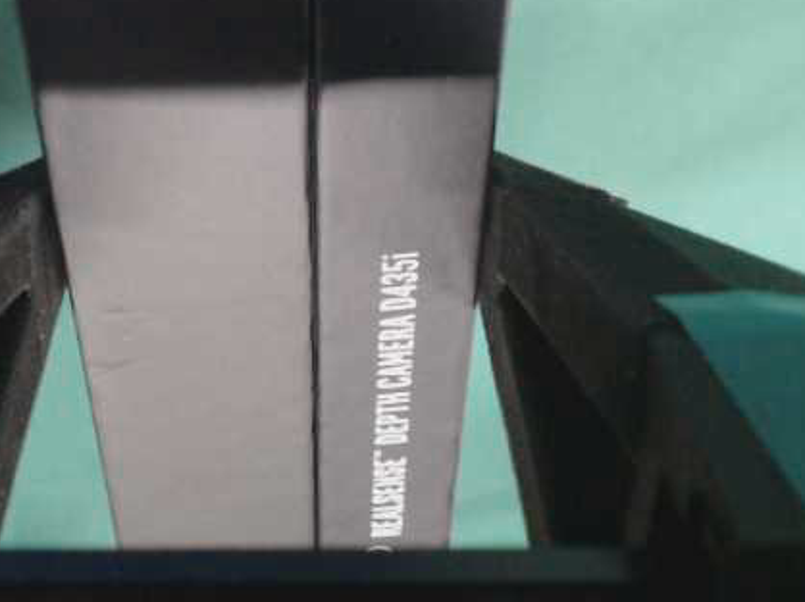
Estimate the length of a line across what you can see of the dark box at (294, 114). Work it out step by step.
Physical size ≈ 5.1 cm
Edges: (41, 114), (495, 114)
Size in the image = 495 - 41 = 454 px
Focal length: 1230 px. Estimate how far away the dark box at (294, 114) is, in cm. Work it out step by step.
Depth = focal length · physical size / size in the image = 1230 · 5.1 / 454 = 13.8 cm
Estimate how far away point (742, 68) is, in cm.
29.9
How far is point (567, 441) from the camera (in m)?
0.131
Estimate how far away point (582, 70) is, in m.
0.288
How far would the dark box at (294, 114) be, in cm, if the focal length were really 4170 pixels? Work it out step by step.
Depth = focal length · physical size / size in the image = 4170 · 5.1 / 454 = 46.8 cm
